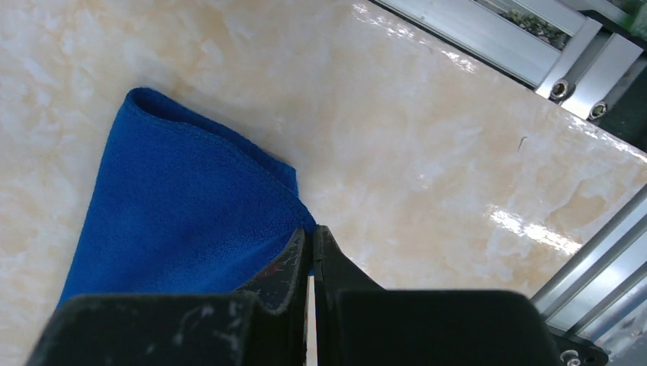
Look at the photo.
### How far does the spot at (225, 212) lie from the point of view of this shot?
approximately 18.0 centimetres

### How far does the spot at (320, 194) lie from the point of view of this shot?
approximately 19.8 centimetres

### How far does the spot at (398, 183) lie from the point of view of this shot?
approximately 19.5 centimetres

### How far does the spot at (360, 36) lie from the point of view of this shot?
approximately 16.0 centimetres

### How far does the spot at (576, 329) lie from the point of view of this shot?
approximately 24.9 centimetres

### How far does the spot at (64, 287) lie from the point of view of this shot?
approximately 22.3 centimetres

